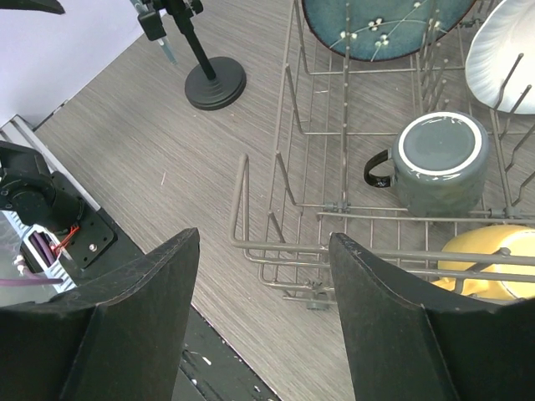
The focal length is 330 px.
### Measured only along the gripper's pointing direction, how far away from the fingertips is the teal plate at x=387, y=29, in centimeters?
That'd be 39.1 cm.

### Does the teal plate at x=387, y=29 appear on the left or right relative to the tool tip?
Looks like right.

